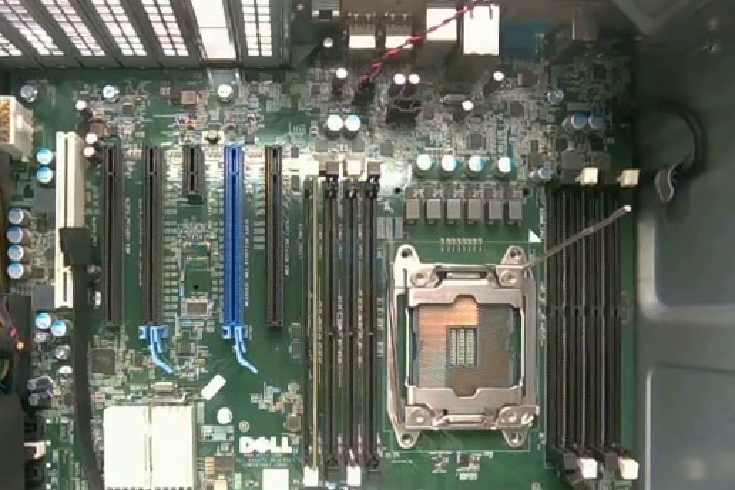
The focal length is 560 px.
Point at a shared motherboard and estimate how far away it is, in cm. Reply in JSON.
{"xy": [332, 301], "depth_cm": 28.7}
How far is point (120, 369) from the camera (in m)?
0.288
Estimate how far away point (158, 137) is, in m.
0.289
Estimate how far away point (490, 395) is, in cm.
28.5
